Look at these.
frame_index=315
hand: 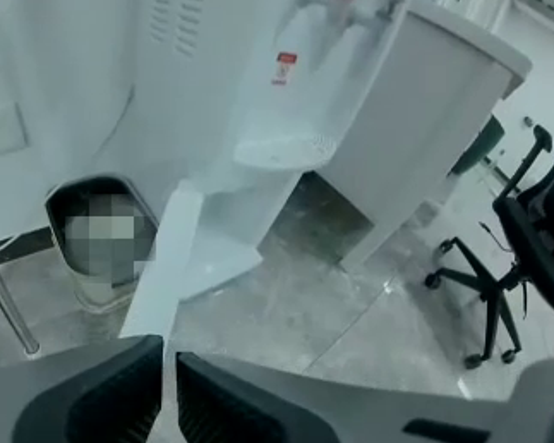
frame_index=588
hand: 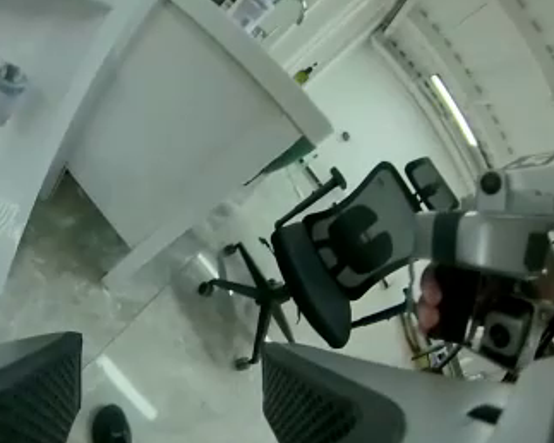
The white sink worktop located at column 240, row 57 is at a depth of 449 mm.
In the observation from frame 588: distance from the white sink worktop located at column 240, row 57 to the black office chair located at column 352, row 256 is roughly 1187 mm
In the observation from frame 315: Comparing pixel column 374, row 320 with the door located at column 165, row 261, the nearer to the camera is the door located at column 165, row 261.
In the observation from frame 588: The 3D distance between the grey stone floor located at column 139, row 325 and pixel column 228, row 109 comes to 750 mm.
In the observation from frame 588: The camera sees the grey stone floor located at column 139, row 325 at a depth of 769 mm.
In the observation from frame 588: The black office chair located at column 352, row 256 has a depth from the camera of 1434 mm.
